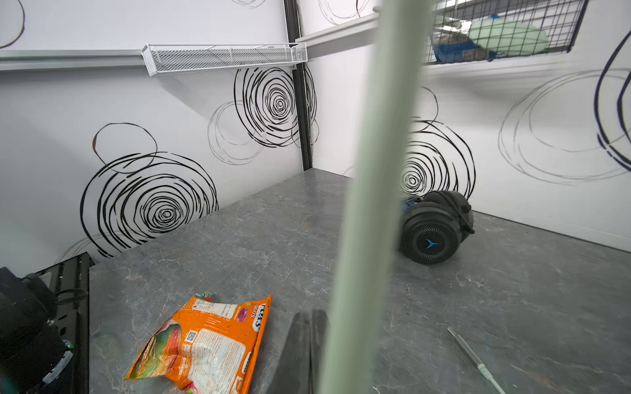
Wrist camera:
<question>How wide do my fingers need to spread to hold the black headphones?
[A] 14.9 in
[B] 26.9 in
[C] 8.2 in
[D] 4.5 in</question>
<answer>[D]</answer>
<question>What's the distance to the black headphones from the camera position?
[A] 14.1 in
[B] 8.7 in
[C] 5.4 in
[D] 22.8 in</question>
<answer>[A]</answer>
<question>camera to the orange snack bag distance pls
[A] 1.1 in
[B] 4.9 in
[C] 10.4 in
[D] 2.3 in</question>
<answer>[C]</answer>
